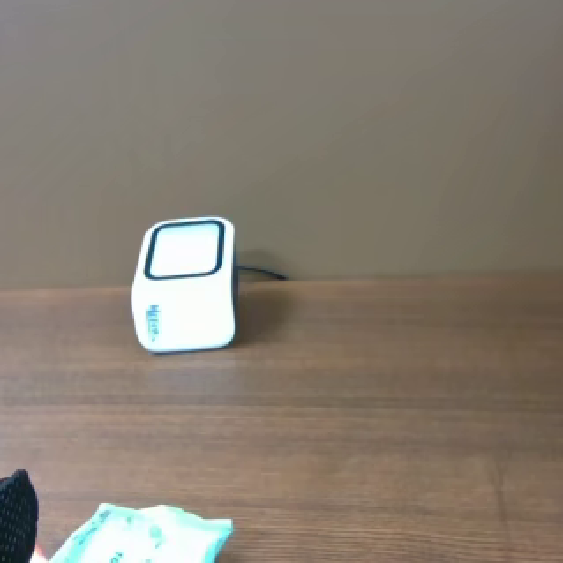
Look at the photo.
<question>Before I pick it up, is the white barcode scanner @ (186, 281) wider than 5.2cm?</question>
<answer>Yes</answer>
